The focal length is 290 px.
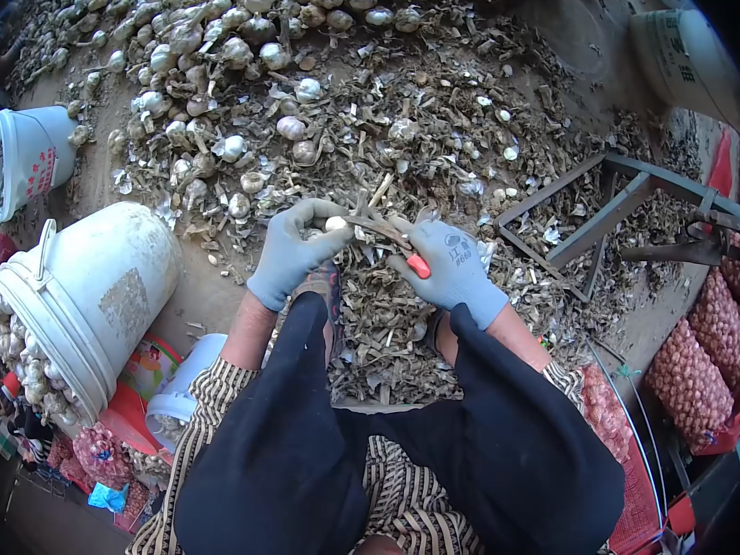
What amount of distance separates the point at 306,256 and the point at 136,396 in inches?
23.11

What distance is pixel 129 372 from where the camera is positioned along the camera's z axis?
498 mm

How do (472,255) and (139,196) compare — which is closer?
(472,255)

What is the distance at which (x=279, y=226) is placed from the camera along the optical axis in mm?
306

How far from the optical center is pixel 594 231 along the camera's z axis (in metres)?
0.411

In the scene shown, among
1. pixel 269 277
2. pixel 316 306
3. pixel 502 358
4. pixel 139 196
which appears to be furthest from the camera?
pixel 139 196

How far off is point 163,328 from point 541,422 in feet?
2.744

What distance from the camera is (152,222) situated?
1.467ft

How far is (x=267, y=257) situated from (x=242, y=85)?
0.311 metres

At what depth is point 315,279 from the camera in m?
0.501

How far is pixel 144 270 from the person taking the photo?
391 millimetres

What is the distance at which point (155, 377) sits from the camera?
21.35 inches

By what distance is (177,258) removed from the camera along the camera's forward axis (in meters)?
0.512

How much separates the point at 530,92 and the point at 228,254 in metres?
0.670

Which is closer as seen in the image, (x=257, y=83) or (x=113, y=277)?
(x=113, y=277)

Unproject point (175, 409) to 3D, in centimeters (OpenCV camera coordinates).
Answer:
(-35.8, 25.0, 39.7)

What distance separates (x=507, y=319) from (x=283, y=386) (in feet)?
0.911

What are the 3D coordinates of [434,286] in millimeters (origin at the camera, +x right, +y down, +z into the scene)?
(78, 11, 339)

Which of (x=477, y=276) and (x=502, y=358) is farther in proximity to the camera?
(x=477, y=276)

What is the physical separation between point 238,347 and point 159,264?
305 mm

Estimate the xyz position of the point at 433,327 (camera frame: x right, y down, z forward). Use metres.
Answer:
(0.117, 0.092, 0.512)

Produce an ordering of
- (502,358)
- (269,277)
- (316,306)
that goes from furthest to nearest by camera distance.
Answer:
(316,306), (269,277), (502,358)

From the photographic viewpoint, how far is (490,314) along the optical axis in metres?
0.332
